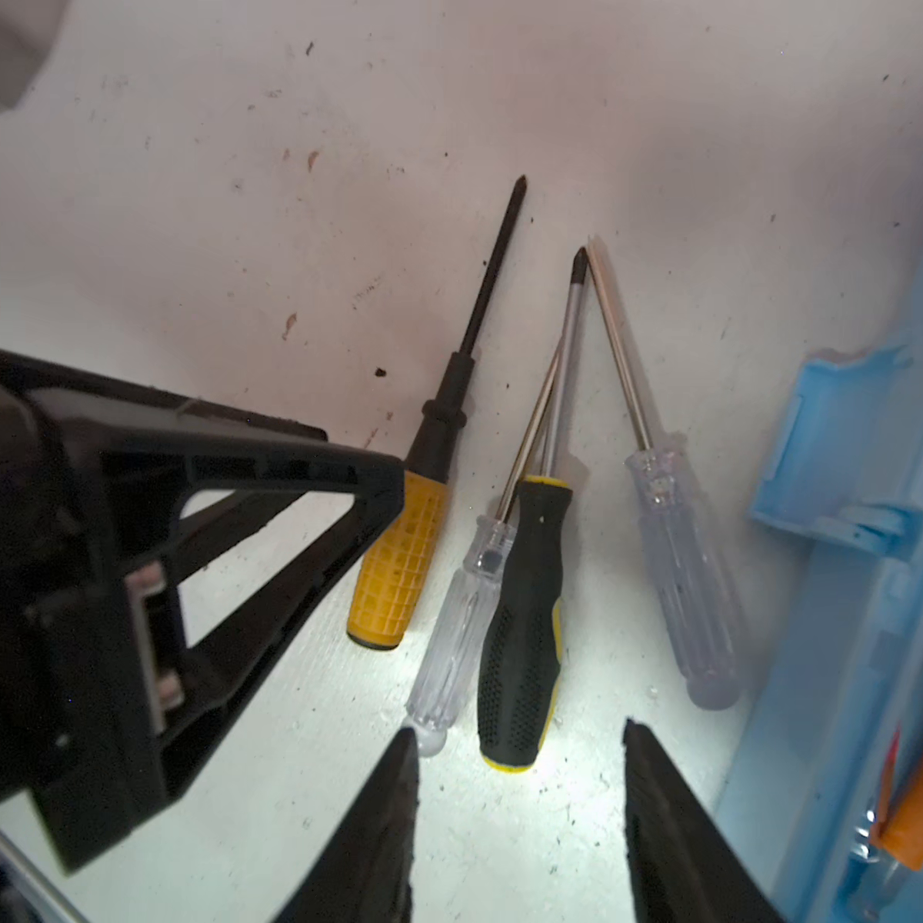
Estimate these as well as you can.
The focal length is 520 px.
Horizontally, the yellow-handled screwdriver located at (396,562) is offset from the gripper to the left.
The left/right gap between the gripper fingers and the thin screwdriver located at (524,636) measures 5 mm to the right.
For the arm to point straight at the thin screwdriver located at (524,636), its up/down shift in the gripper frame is 26 mm down.
